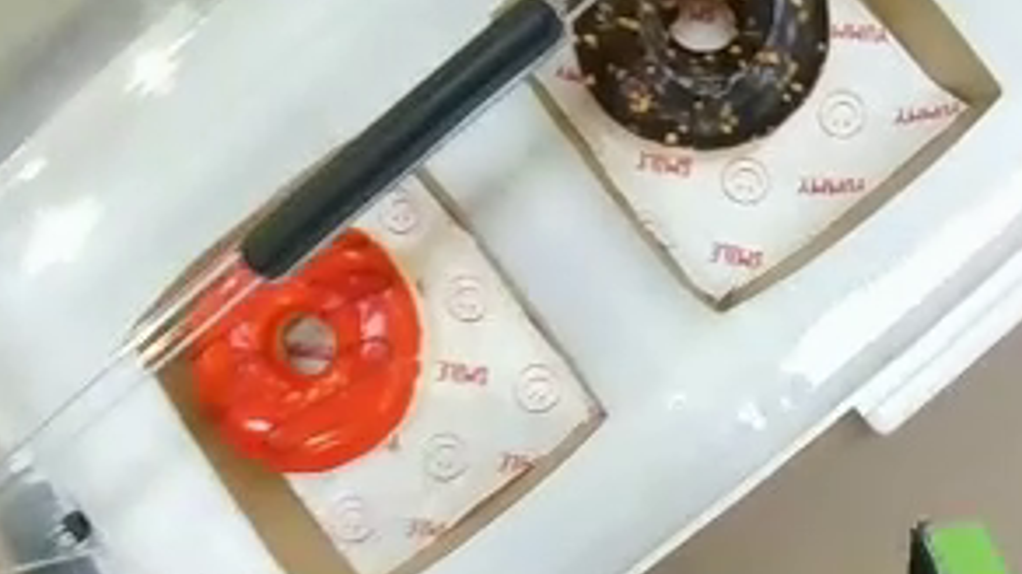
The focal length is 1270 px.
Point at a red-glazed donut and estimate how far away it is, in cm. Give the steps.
Location: (309, 358)
Opposite edges: (197, 401), (418, 322)
Span in pixels = √((418 − 197)² + (401 − 322)²) = 235 px
True span ≈ 8.8 cm
Distance from the camera = focal length × true span ÷ span in pixels = 1270 × 8.8 ÷ 235 = 47.6 cm
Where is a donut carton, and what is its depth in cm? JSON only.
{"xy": [736, 211], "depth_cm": 44.7}
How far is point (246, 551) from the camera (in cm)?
48.7
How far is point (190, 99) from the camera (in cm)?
32.1
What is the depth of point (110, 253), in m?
0.315
